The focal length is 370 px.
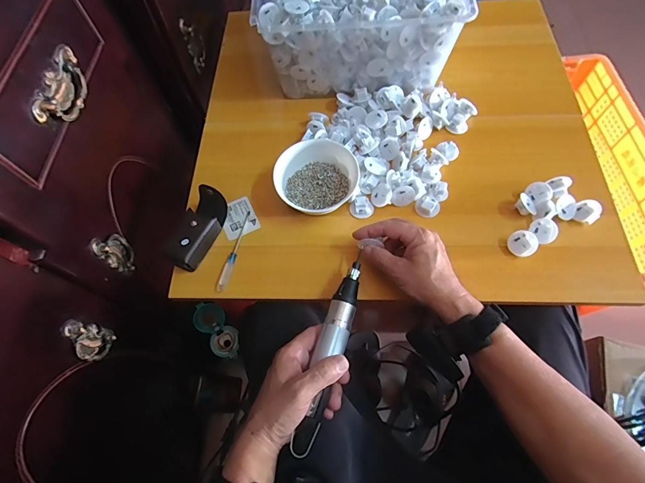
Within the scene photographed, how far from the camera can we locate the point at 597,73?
2.883ft

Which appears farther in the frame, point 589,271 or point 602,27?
point 602,27

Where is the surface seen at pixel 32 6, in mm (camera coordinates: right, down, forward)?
(-258, -209, 324)

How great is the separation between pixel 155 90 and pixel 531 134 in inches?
22.76

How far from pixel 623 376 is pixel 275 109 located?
2.296 feet

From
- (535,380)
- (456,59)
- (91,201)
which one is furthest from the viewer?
(456,59)

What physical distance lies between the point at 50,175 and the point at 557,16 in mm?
1792

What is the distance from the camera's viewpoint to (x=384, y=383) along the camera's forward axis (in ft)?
2.85

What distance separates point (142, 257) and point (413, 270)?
396 mm

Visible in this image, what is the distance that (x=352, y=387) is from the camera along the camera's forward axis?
1.632 ft

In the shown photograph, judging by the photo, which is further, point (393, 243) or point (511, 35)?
point (511, 35)

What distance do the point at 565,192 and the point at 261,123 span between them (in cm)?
46.1

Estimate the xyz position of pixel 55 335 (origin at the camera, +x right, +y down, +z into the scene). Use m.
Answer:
(-0.280, 0.099, 0.383)

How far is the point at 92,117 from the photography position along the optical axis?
406 mm

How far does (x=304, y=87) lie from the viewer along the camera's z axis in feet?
1.95

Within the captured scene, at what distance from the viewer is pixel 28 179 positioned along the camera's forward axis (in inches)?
12.77

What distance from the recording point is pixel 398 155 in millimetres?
539

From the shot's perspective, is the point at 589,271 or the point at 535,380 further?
the point at 589,271

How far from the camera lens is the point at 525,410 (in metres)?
0.36

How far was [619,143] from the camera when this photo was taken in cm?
84.4

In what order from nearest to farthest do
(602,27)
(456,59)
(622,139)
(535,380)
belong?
(535,380), (456,59), (622,139), (602,27)

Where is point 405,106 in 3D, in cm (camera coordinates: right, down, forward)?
(12.6, -20.6, 56.7)

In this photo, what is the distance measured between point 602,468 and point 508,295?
0.634ft
